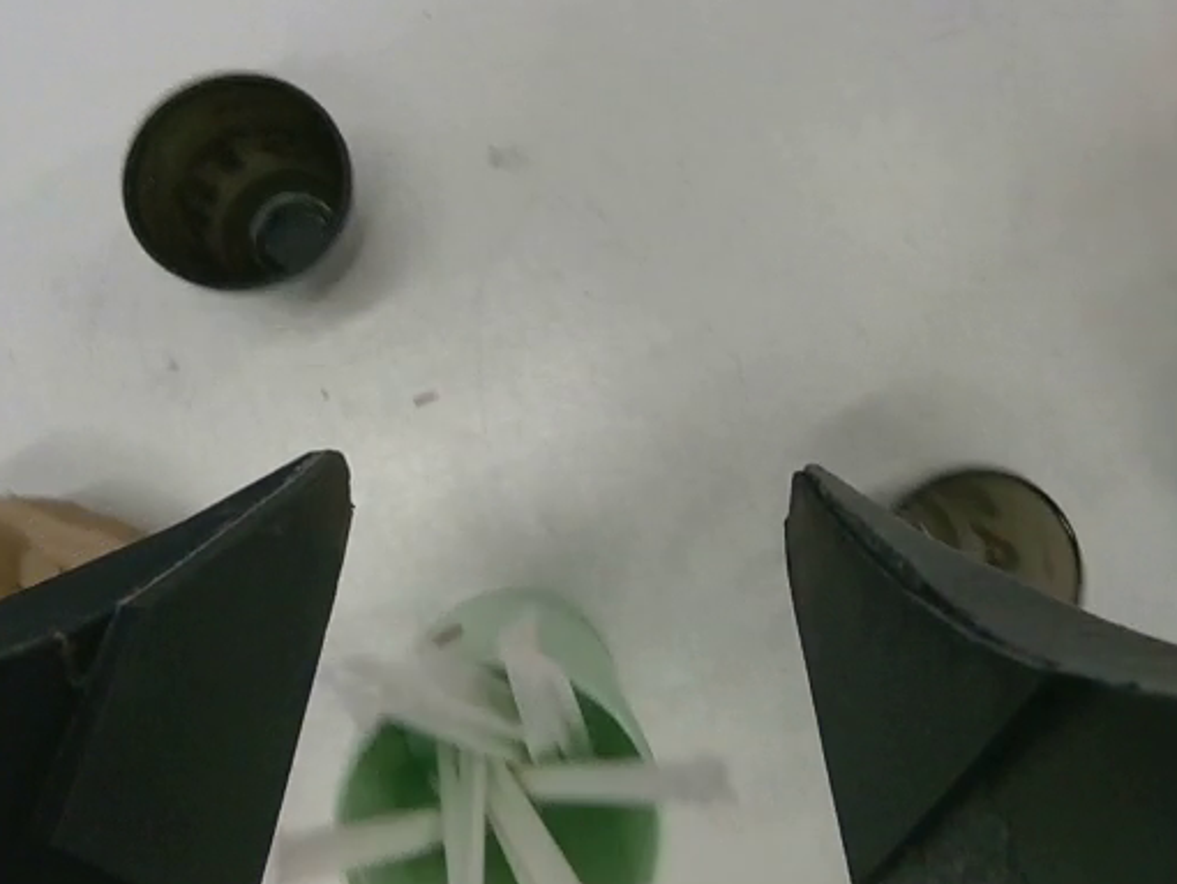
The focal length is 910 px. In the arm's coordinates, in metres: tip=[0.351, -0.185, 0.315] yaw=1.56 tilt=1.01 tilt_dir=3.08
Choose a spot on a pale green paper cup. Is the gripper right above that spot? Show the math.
Pale green paper cup: at (610, 843)
Spot straight below the gripper: (542, 487)
Offset right in the picture ≈ 0.023 m
Offset up in the picture ≈ -0.122 m
Picture right, in the arm's axes = (cos(yaw), sin(yaw)) = (cos(1.56), sin(1.56)) = (0.011, 1.000)
Picture up, in the arm's axes = (-sin(yaw), cos(yaw)) = (-1.000, 0.011)
Move = offset right × picture right + offset up × picture up = 0.023 × (0.011, 1.000) + (-0.122) × (-1.000, 0.011) = (0.122, 0.022) m
Target = tip + move = (0.351, -0.185) + (0.122, 0.022) = (0.473, -0.163) m
Length of the move = √(0.122² + 0.022²) = 0.124 m
Lined up (within 0.02 m)? 0.124 ≥ 0.02, so no
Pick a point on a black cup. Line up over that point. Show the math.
Black cup: at (236, 192)
Spot straight below the gripper: (542, 487)
Offset right in the picture ≈ -0.147 m
Offset up in the picture ≈ 0.137 m
Picture right, in the arm's axes = (cos(yaw), sin(yaw)) = (cos(1.56), sin(1.56)) = (0.011, 1.000)
Picture up, in the arm's axes = (-sin(yaw), cos(yaw)) = (-1.000, 0.011)
Move = offset right × picture right + offset up × picture up = -0.147 × (0.011, 1.000) + 0.137 × (-1.000, 0.011) = (-0.139, -0.145) m
Target = tip + move = (0.351, -0.185) + (-0.139, -0.145) = (0.212, -0.330) m
Length of the move = √((-0.139)² + (-0.145)²) = 0.201 m
Lined up already (within 0.02 m)? 0.201 ≥ 0.02, so no
